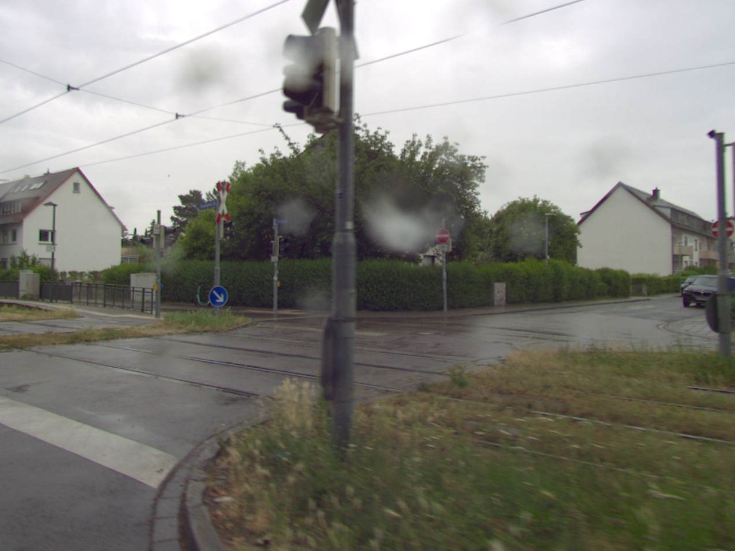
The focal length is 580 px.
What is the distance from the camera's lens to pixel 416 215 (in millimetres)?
25409

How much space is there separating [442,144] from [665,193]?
9247mm

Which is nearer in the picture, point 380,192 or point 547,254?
point 380,192

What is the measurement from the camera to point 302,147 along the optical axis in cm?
2753

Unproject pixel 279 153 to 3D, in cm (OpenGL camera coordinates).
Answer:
(-386, 520, -2509)

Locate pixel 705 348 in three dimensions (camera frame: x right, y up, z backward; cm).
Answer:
(545, -114, -998)

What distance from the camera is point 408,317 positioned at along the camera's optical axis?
78.7 feet

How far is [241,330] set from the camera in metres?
14.8

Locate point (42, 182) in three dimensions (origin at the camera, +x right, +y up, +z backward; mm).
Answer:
(-35111, 9776, -59392)

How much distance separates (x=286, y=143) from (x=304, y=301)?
21.8 ft

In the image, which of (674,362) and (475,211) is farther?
(475,211)

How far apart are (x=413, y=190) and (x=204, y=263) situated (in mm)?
11391

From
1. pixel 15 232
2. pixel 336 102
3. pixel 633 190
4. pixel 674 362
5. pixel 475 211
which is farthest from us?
pixel 633 190

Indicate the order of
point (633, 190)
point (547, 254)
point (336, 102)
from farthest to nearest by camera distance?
point (633, 190) > point (547, 254) > point (336, 102)

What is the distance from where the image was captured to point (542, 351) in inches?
408

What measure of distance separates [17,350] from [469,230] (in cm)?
2190

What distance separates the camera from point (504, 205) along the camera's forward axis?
40.5m

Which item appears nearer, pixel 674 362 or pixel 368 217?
pixel 674 362

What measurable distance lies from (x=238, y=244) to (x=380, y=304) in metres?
7.99

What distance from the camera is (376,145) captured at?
25.1 meters

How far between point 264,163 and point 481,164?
10.1 metres

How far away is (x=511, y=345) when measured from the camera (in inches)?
421

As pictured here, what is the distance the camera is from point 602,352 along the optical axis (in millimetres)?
10039
